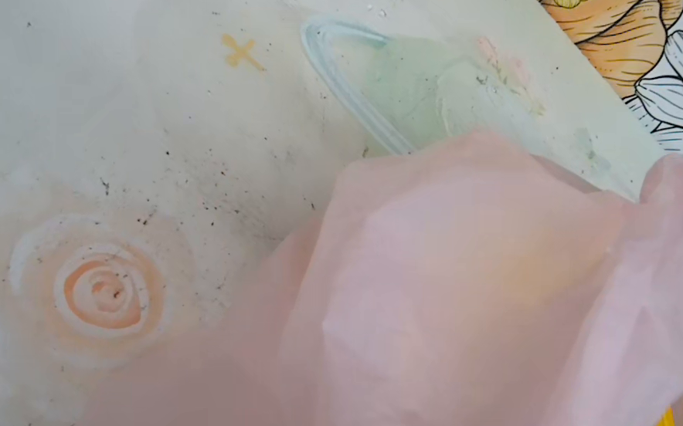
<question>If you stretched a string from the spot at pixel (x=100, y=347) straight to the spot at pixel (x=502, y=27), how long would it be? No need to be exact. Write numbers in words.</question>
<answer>sixteen inches</answer>
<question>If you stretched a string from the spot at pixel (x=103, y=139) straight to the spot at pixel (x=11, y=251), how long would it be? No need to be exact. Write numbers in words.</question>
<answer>two inches</answer>
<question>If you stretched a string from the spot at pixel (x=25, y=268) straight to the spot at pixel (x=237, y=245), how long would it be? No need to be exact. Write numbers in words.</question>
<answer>three inches</answer>
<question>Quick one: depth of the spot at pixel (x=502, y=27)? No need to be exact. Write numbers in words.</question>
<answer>seventeen inches</answer>
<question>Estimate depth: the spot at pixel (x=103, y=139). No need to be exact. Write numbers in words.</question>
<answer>eight inches</answer>
